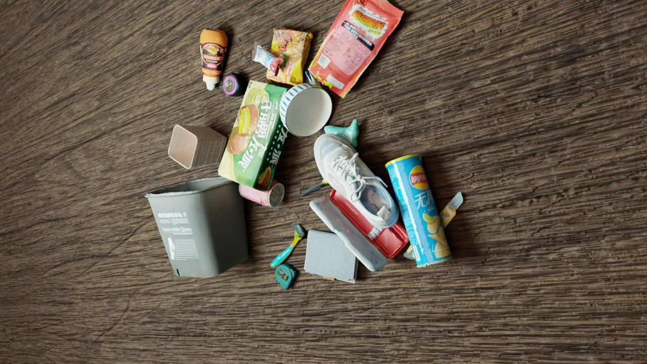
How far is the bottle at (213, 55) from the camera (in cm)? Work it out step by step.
Edge pixels: (213, 29), (213, 89)
Actual size parallel to the image plane ≈ 15.4 cm
Size in the image = 89 - 29 = 60 px
Focal length ≈ 460 px
Distance from the camera = focal length × actual size / size in the image = 460 × 15.4 / 60 = 118.1 cm
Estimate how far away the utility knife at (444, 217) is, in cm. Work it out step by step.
Edge pixels: (463, 197), (407, 258)
Actual size parallel to the image plane ≈ 16.6 cm
Size in the image = √((463 - 407)² + (258 - 197)²) = 83 px
Distance from the camera = focal length × actual size / size in the image = 460 × 16.6 / 83 = 92.0 cm
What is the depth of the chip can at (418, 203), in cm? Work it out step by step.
Edge pixels: (401, 156), (435, 263)
Actual size parallel to the image plane ≈ 21.7 cm
Size in the image = √((435 - 401)² + (263 - 156)²) = 112 px
Distance from the camera = focal length × actual size / size in the image = 460 × 21.7 / 112 = 89.1 cm
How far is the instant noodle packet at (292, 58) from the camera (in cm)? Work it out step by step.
Edge pixels: (293, 30), (284, 83)
Actual size parallel to the image plane ≈ 12.4 cm
Size in the image = √((293 - 284)² + (83 - 30)²) = 54 px
Distance from the camera = focal length × actual size / size in the image = 460 × 12.4 / 54 = 105.6 cm
